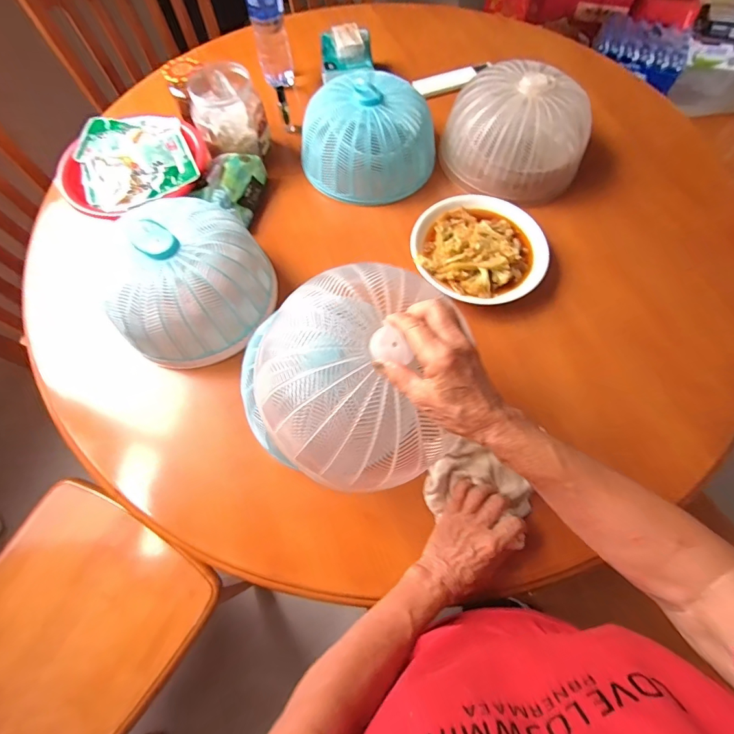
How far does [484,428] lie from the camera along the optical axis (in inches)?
12.52

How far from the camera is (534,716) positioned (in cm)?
24.7

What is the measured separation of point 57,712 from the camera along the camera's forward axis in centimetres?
70.2

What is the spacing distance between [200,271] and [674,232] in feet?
2.374

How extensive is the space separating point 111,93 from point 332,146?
0.774 meters

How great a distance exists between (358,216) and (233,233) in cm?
23.0

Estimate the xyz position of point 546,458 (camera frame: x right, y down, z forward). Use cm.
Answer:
(13.6, 7.0, 30.8)

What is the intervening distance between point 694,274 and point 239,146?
29.75 inches

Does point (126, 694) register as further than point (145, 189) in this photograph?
Yes

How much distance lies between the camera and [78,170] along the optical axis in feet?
2.109

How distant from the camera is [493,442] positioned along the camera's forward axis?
12.52 inches

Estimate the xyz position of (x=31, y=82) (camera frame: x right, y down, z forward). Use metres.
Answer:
(-1.189, -1.009, 1.437)

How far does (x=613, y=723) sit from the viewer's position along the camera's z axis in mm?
218

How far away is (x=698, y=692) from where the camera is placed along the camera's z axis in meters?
0.224

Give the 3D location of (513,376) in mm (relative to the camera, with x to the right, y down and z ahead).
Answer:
(207, 13, 573)

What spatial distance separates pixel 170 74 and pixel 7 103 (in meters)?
1.283

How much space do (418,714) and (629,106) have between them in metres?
0.971

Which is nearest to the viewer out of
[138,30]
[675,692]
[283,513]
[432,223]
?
[675,692]

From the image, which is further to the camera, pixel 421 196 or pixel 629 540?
pixel 421 196

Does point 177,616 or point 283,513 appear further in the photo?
point 177,616

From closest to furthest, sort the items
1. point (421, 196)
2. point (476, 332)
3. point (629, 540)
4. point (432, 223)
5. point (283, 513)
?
point (629, 540) → point (283, 513) → point (476, 332) → point (432, 223) → point (421, 196)

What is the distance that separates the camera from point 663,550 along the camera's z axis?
0.946 ft

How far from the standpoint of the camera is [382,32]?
0.931 metres
